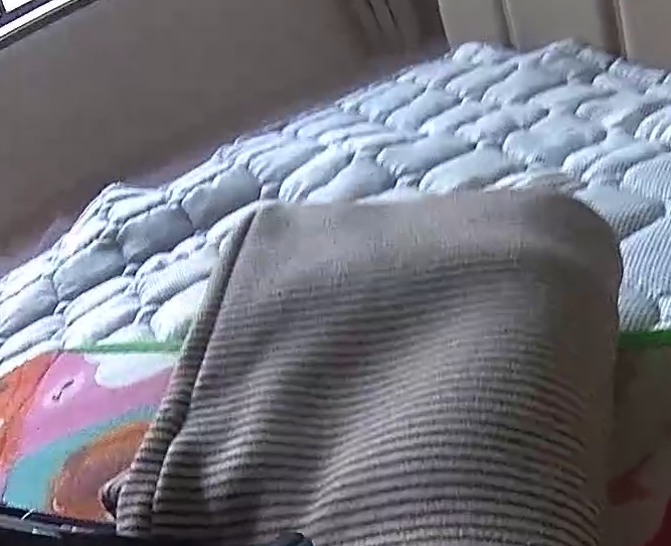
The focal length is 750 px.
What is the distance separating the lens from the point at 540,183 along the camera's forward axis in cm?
46.5

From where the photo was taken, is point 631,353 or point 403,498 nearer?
point 403,498

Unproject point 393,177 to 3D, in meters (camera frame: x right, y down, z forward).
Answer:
(0.043, -0.072, 0.564)

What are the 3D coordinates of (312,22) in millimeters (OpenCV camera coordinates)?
(-72, -580, 1689)

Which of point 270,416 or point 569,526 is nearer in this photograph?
point 569,526

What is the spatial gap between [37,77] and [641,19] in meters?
1.332

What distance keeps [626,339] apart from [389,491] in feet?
0.497

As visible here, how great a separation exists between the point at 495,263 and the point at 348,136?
1.520 ft

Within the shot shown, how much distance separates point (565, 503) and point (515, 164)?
36.9 cm

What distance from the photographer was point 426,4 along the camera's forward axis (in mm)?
1674

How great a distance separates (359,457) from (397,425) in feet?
0.046

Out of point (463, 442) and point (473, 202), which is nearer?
point (463, 442)

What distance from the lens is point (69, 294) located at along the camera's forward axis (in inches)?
25.46

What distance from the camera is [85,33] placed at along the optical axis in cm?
155.3

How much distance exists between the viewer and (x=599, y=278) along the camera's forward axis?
9.57 inches

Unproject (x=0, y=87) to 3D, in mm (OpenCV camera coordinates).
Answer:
(-755, -420, 1518)

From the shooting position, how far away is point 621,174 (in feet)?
1.461

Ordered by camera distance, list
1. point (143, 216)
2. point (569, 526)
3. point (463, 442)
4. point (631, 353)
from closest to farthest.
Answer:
point (569, 526), point (463, 442), point (631, 353), point (143, 216)

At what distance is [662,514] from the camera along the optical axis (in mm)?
212

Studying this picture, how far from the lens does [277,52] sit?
1.689 m

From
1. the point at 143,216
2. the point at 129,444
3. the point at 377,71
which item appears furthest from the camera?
the point at 377,71

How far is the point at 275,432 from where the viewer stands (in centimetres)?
22.2
